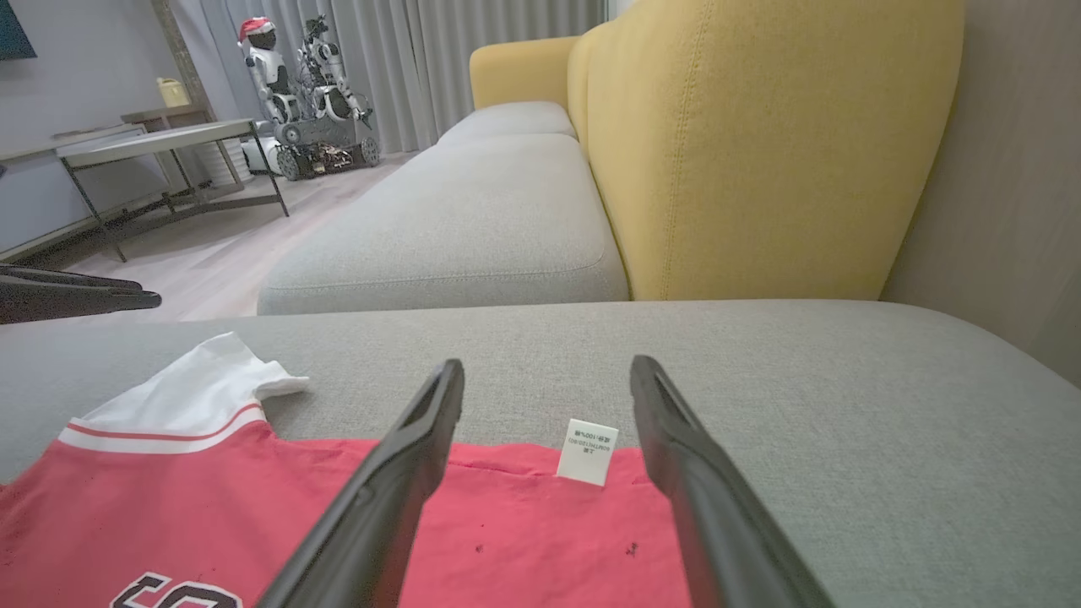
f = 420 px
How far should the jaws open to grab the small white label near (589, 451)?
The small white label near (589, 451): about 2.6 centimetres.
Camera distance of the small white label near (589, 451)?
21.8 centimetres.
